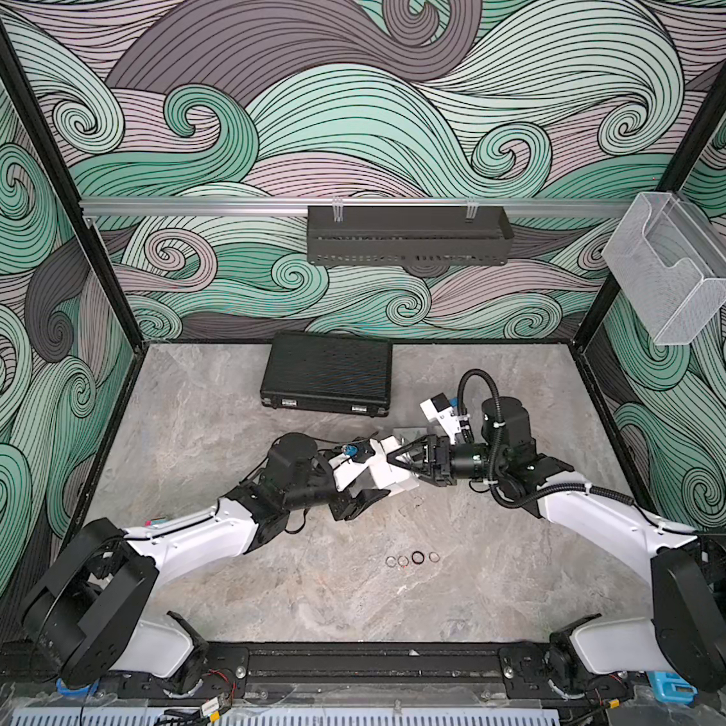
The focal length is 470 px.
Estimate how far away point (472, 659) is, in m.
0.77
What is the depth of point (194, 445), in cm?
103.5
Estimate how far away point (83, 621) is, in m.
0.43
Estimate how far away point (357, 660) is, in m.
0.77
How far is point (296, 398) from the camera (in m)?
1.06
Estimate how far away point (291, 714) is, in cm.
71.5
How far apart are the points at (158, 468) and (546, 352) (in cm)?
99.1
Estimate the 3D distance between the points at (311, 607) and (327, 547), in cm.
10.8
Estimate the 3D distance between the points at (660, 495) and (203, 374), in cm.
106.6
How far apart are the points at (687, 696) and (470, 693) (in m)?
0.32
